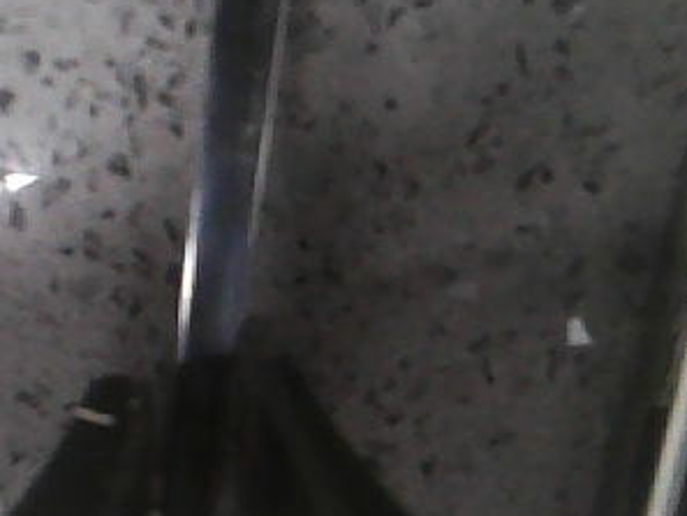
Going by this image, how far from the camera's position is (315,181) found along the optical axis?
12.4 cm

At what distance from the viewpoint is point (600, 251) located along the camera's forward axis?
0.131 m

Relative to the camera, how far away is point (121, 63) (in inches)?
4.62

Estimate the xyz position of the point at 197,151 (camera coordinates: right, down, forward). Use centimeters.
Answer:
(-1.5, -1.1, 12.1)

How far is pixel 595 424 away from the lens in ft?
0.446

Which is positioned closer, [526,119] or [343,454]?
[343,454]

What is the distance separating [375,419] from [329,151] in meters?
0.031

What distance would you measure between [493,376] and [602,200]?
0.075 ft

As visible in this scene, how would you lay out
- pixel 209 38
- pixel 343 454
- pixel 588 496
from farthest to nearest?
pixel 588 496
pixel 209 38
pixel 343 454

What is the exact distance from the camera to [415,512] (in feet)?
0.446

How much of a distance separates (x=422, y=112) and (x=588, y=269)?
1.01 inches

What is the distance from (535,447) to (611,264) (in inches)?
0.88

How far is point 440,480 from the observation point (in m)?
0.135

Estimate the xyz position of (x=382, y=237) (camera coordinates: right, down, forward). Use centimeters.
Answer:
(0.4, -0.2, 12.7)

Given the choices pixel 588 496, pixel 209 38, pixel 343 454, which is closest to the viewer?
pixel 343 454

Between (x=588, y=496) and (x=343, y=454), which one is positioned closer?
(x=343, y=454)

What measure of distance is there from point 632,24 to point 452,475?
53 mm

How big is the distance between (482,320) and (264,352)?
2.4 cm

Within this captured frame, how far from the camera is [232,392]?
123 mm

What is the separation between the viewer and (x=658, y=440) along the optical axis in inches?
5.41

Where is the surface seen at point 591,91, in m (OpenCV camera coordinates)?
(0.026, -0.018, 0.126)

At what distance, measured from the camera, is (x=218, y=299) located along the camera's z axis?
12.5cm
